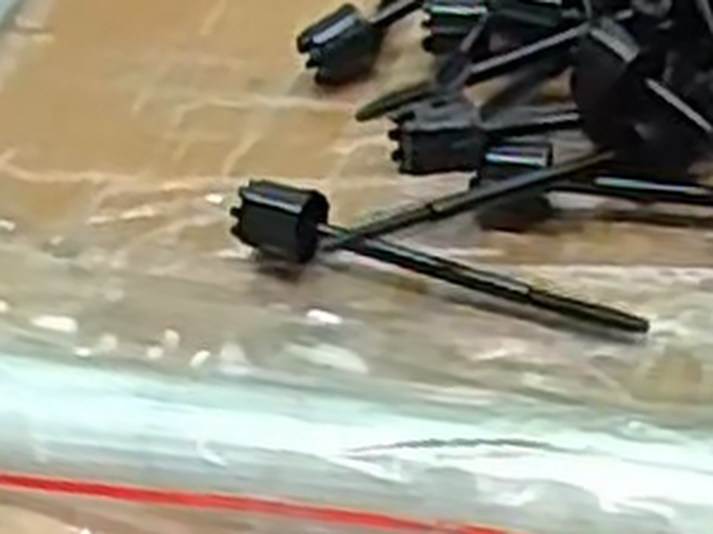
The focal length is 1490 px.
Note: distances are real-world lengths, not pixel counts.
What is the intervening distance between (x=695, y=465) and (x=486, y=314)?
7.2 cm

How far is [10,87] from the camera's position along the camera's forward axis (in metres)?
0.381

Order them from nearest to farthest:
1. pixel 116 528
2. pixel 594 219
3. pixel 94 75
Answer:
pixel 116 528
pixel 594 219
pixel 94 75

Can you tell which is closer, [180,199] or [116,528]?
[116,528]

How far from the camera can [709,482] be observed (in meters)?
0.226

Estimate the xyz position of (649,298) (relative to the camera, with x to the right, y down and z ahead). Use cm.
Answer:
(5.7, 0.6, 28.7)

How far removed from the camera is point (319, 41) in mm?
360

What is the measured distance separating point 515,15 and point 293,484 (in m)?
0.130

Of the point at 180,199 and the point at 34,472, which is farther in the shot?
the point at 180,199

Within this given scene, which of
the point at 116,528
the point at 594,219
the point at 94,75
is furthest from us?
the point at 94,75

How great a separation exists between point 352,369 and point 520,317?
0.037 m

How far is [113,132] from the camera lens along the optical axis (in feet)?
1.184

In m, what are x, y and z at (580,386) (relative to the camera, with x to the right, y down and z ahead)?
(0.041, 0.022, 0.267)

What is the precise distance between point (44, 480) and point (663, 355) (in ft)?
0.376

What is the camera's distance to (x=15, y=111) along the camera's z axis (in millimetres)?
372

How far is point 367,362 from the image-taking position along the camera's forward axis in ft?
0.909

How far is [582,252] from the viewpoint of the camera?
0.301 metres

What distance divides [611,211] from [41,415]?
0.124 metres

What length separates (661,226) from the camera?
30.6 centimetres

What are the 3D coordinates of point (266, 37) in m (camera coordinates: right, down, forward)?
(-0.022, -0.058, 0.387)

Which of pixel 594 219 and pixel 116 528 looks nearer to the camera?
pixel 116 528

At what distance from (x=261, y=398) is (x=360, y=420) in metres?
0.022

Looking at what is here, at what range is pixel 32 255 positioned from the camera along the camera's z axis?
322mm
